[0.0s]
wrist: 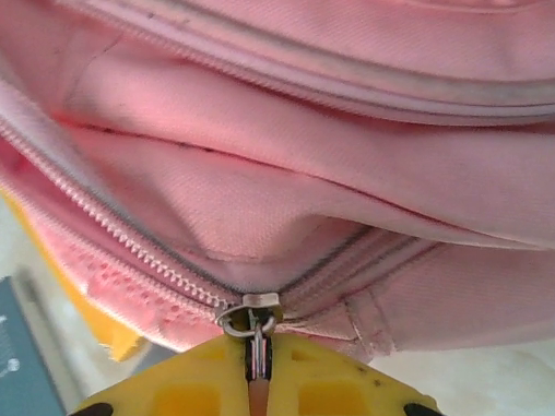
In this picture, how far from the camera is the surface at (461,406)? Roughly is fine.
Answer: 17 centimeters.
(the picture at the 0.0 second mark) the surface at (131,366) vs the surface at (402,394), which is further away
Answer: The surface at (131,366).
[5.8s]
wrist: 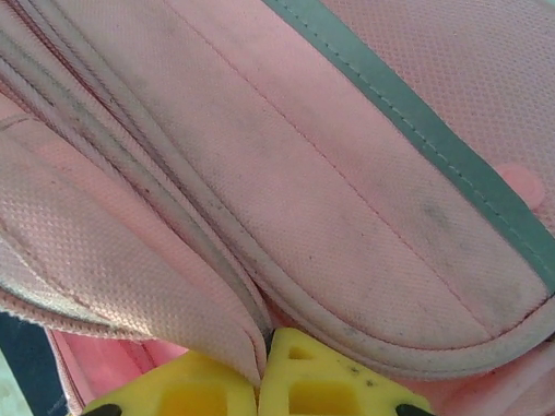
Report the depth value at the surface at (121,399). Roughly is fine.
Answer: 7 centimeters.
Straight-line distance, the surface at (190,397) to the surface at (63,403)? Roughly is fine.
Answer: 27 centimeters.
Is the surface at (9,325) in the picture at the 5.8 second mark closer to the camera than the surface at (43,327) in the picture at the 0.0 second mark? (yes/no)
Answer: No.
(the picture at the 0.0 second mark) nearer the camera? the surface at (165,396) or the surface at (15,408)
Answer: The surface at (165,396).
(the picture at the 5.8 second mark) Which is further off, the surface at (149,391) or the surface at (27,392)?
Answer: The surface at (27,392).
